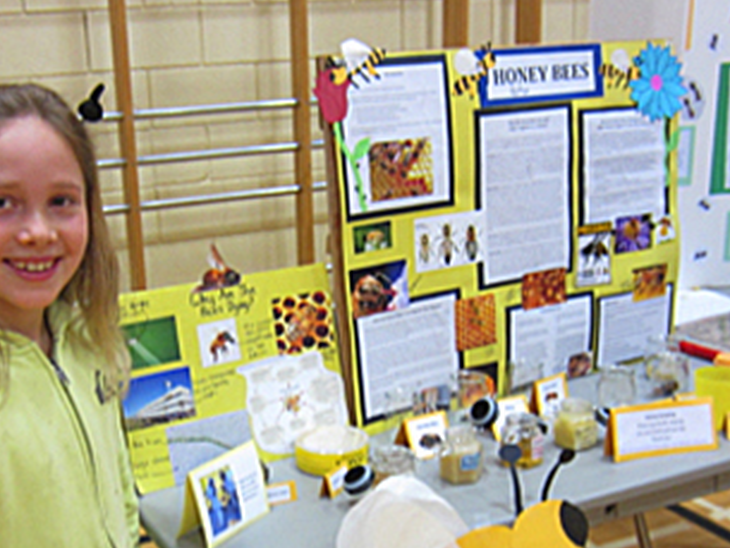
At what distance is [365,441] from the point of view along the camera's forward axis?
4.76 ft

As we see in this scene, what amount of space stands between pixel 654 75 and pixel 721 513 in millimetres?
1470

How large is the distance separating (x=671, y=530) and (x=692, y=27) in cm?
134

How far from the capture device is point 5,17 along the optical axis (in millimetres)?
2982

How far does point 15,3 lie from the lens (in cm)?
299

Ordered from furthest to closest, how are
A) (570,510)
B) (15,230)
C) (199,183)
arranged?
(199,183)
(570,510)
(15,230)

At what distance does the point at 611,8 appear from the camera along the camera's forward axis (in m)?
2.31

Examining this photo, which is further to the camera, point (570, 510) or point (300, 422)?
point (300, 422)

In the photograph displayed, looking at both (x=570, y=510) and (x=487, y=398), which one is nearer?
(x=570, y=510)

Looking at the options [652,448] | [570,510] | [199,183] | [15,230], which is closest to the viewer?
[15,230]

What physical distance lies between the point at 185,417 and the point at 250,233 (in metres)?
2.13

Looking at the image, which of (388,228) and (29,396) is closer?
(29,396)

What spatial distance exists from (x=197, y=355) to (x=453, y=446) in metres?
0.42

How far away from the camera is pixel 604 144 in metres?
1.77

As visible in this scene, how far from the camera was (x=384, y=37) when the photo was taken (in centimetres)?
361

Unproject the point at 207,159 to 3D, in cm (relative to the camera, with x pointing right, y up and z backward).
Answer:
(-57, 41, -335)

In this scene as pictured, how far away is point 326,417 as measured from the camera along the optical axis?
1.54m

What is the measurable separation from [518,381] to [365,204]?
0.46 metres

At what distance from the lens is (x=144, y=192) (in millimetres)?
3295

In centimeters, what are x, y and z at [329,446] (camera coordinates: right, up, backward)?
(-6, -27, -145)

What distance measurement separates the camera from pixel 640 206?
1837mm

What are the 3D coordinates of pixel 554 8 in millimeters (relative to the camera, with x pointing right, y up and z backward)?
(756, 1071, -3972)

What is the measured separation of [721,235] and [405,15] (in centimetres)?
168
